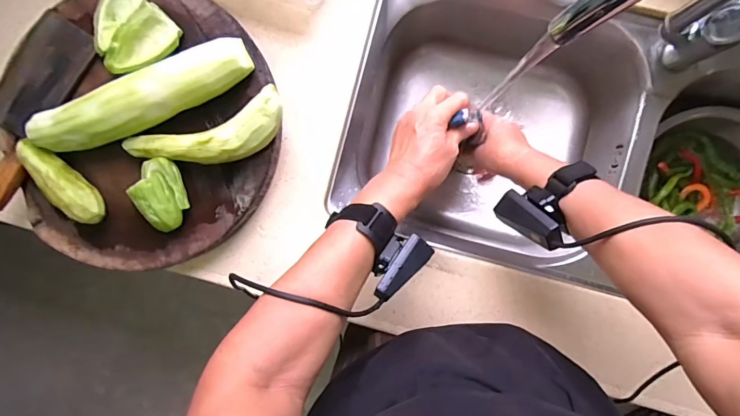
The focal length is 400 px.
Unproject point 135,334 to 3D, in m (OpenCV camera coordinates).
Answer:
(-0.824, 0.445, 1.421)

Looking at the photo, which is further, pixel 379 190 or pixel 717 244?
pixel 379 190

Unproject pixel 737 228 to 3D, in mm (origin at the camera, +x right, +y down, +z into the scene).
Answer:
(582, 33, 641)

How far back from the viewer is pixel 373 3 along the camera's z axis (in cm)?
55.3

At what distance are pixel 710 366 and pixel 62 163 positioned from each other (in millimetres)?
671

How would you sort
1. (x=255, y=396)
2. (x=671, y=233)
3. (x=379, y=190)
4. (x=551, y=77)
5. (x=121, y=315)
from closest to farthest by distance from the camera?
(x=255, y=396) → (x=671, y=233) → (x=379, y=190) → (x=551, y=77) → (x=121, y=315)

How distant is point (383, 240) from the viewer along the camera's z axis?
1.235 ft

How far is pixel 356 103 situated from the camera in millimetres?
565

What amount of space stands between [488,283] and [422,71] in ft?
1.298

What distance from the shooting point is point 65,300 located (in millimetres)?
1426

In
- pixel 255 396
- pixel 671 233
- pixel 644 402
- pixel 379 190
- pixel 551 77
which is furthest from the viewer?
pixel 551 77

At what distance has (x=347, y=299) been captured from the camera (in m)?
0.363

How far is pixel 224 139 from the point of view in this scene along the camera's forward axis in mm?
472

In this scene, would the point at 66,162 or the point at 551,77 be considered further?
the point at 551,77

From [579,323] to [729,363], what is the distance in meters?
0.293

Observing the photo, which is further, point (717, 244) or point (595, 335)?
point (595, 335)

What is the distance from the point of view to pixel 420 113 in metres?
0.423

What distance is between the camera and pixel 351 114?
0.560 meters

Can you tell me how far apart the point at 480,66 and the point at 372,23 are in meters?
0.247

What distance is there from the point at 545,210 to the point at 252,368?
0.293 m

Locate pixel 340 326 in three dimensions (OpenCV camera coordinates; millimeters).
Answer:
(-26, 103, 353)

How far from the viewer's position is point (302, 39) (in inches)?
21.94

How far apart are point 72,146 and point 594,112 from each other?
768 millimetres
